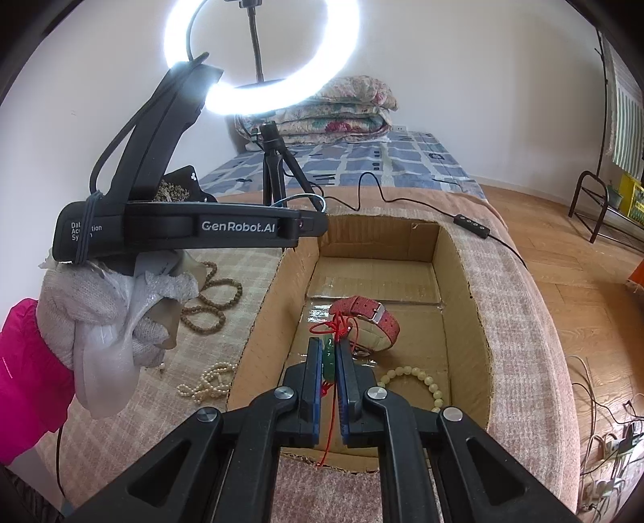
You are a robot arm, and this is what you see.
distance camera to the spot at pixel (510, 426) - 14 centimeters
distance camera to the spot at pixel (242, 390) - 16 centimeters
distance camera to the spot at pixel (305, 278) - 29 centimeters
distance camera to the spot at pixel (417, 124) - 124 centimeters
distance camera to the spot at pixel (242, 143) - 113 centimeters
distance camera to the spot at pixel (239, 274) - 34 centimeters
